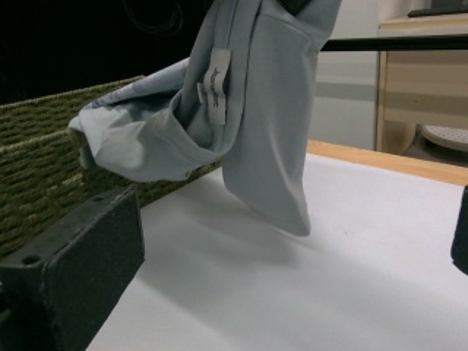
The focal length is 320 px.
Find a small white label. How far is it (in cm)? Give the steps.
Location: (215, 73)
Edge pixels: (213, 122), (218, 49)
Size in pixels = √((218 − 213)² + (122 − 49)²) = 73 px
Real size ≈ 5.0 cm
Distance = focal length × real size ÷ size in pixels = 320 × 5.0 ÷ 73 = 21.9 cm
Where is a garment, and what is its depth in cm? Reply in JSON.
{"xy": [223, 106], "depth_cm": 22.6}
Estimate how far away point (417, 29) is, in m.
1.242
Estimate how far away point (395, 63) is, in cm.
137.1
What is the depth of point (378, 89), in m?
1.446
